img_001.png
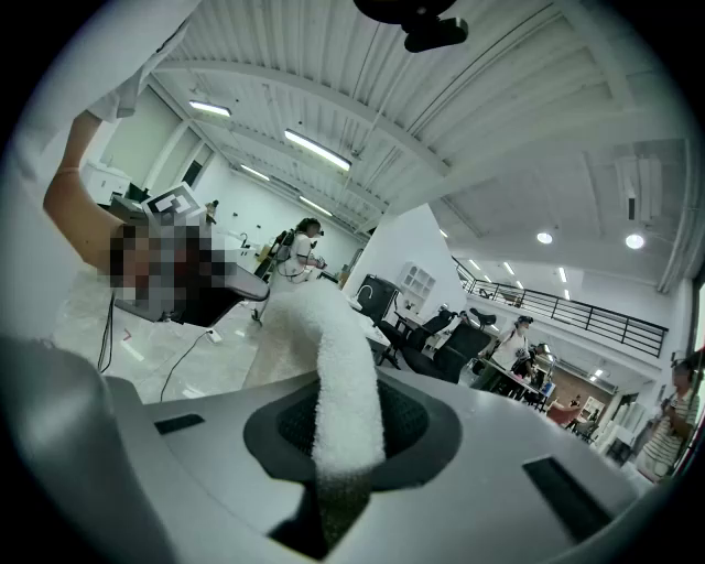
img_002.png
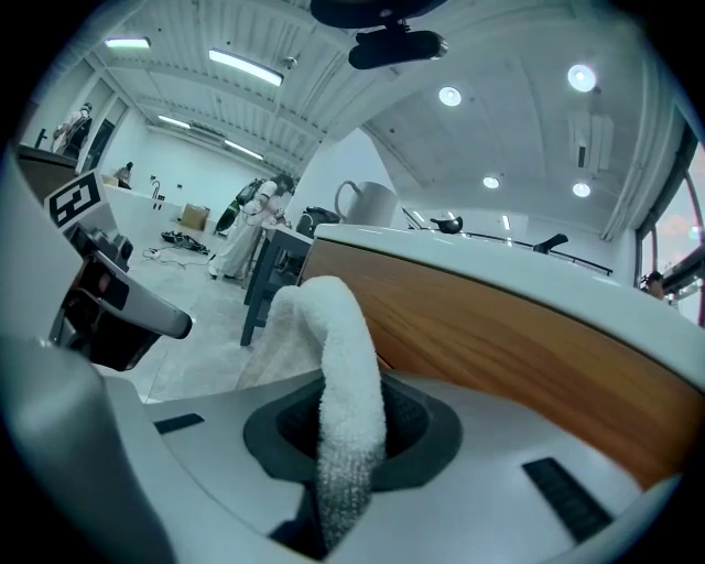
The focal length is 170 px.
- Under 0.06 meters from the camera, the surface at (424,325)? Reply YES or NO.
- NO.
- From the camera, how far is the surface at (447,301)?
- 0.10 meters.
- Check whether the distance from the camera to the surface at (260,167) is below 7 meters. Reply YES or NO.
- YES.
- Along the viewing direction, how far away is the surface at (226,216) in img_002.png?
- 1.56 meters.
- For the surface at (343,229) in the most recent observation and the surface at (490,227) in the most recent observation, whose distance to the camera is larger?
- The surface at (490,227) in the most recent observation.
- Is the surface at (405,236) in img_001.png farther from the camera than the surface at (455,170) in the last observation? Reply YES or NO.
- NO.
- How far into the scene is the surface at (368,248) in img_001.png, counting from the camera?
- 3.32 meters.
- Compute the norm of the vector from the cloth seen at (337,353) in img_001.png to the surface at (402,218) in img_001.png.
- 4.24 meters.
